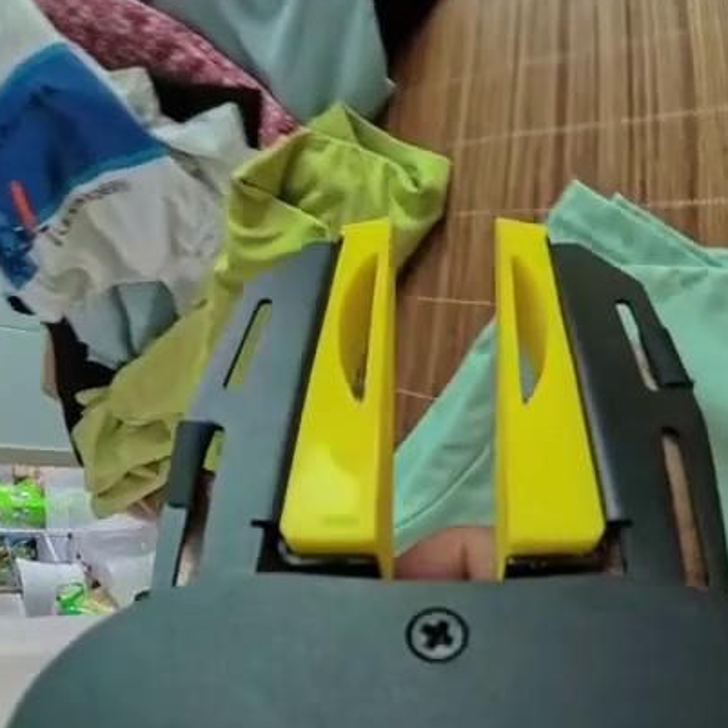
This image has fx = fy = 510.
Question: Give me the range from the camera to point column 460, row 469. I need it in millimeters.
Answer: 324 millimeters

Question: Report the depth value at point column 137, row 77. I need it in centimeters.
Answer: 42.1 centimeters

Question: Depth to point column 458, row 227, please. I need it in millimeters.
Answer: 367 millimeters

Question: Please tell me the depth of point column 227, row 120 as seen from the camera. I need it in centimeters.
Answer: 43.3 centimeters

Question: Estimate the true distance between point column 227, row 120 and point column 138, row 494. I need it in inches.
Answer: 22.3 inches

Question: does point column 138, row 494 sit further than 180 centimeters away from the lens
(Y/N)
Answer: N

